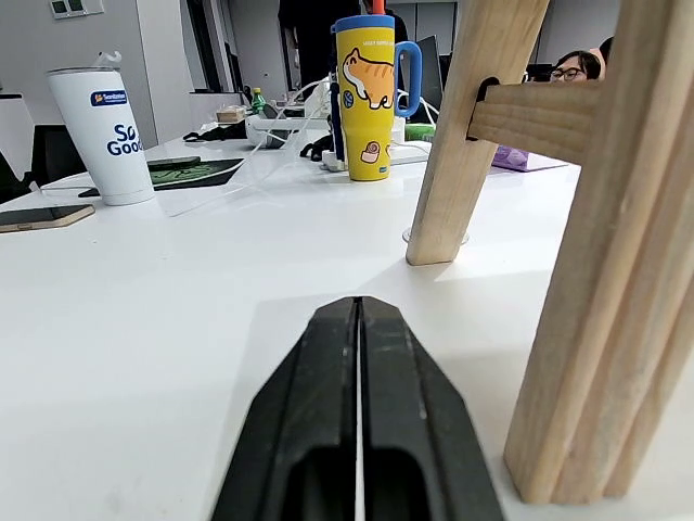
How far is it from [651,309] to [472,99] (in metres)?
0.139

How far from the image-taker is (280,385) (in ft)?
0.212

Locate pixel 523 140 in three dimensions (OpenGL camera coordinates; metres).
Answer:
(0.068, 0.058, -0.133)

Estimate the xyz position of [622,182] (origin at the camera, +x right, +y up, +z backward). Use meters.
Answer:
(0.061, 0.023, -0.075)

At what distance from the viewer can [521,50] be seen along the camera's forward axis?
161 mm

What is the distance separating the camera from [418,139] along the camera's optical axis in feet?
2.400

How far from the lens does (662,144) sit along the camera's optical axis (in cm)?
7.0

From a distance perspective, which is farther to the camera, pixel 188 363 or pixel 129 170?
pixel 129 170

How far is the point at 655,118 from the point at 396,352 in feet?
0.241

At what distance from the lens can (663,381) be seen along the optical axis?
9.0cm

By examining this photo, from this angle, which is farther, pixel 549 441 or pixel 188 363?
pixel 188 363

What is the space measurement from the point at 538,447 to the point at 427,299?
120mm

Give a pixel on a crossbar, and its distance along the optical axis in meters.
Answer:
(541, 116), 0.123 meters

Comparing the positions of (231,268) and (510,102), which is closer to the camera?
(510,102)

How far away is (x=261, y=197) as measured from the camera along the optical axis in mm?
480

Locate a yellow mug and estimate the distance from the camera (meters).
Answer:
(365,99), 0.477 meters

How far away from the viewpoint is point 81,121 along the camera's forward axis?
0.421 metres

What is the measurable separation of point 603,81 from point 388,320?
7.8 cm

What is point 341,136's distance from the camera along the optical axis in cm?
56.3
